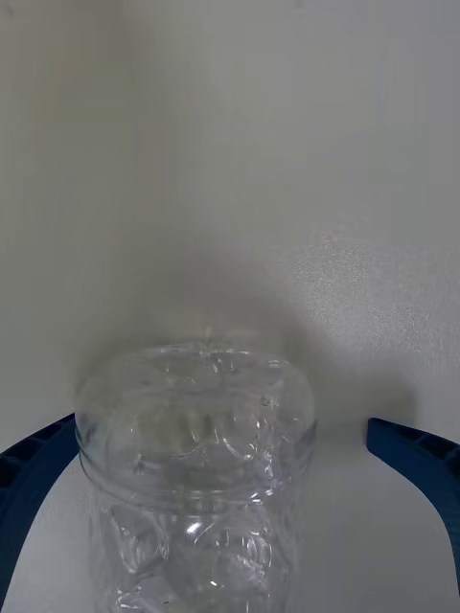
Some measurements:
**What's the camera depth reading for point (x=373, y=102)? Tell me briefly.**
From the lens, point (x=373, y=102) is about 121 mm away.

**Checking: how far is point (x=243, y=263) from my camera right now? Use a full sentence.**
Seen from the camera, point (x=243, y=263) lies at a depth of 126 mm.

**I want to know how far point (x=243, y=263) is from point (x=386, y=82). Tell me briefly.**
distance from point (x=243, y=263) to point (x=386, y=82) is roughly 73 mm

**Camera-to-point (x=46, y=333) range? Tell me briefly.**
Point (x=46, y=333) is at a depth of 134 mm.

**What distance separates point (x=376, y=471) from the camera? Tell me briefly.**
The camera's distance to point (x=376, y=471) comes out to 136 mm.

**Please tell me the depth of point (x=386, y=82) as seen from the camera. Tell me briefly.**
Along the camera's viewing axis, point (x=386, y=82) is 119 mm out.

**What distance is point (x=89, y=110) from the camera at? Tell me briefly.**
The camera sees point (x=89, y=110) at a depth of 126 mm.

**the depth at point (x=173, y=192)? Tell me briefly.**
The range from the camera to point (x=173, y=192) is 124 mm.

